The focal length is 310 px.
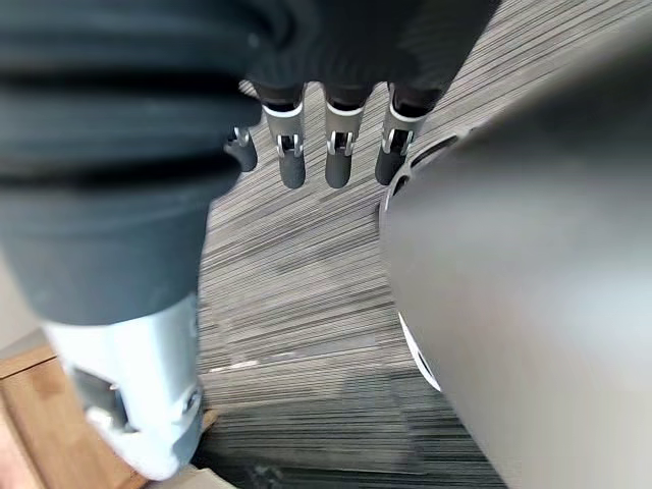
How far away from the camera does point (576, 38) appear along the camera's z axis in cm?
44.9

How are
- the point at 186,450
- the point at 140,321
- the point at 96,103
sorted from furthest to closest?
the point at 186,450 → the point at 140,321 → the point at 96,103

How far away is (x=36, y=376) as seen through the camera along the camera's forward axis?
0.649m

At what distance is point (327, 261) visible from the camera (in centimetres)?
70.1

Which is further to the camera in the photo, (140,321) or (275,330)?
(275,330)

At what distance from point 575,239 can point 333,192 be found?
0.615m

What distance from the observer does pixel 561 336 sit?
0.063m

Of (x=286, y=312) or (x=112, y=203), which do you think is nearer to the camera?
(x=112, y=203)

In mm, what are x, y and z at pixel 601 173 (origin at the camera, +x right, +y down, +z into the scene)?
(56, -16, 60)

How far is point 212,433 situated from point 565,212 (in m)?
1.200

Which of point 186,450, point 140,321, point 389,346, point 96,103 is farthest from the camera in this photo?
point 389,346

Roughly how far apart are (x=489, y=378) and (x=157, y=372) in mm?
80

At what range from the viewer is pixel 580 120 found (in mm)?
65

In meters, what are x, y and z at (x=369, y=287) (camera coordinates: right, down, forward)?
(0.112, 0.068, 0.668)

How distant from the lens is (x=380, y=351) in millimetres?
685

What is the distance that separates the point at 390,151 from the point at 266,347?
2.571 ft

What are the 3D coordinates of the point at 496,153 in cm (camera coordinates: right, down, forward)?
(4.7, -2.7, 8.0)

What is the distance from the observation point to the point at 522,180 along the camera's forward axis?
7.3 centimetres

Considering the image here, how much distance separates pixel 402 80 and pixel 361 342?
683mm

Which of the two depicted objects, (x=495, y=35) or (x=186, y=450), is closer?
(x=186, y=450)

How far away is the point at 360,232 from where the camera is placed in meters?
0.653

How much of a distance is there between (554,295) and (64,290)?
0.097 meters

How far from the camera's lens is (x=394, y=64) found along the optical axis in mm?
62
